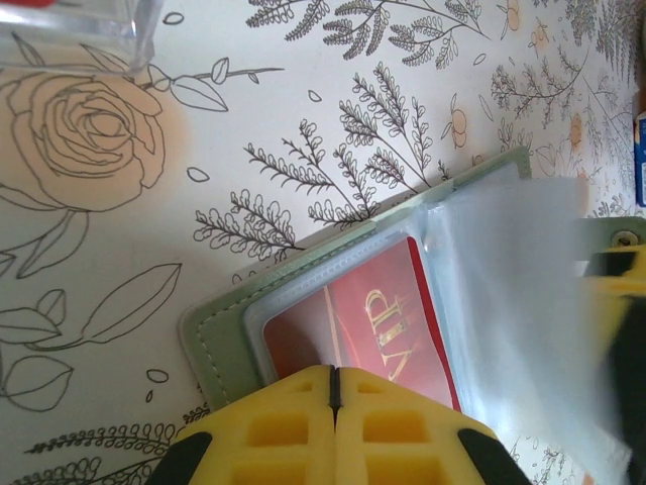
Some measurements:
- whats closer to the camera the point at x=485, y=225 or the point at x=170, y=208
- the point at x=170, y=208
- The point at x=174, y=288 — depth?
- 7.8 cm
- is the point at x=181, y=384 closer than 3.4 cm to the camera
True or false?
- false
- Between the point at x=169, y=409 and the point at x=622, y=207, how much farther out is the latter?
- 22.5 cm
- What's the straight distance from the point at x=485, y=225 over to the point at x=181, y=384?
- 10.9 cm
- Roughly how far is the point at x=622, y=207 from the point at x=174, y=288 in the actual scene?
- 34.7 cm
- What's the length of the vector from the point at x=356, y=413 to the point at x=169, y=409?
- 3.8 cm
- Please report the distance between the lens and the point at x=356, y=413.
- 6.9 cm
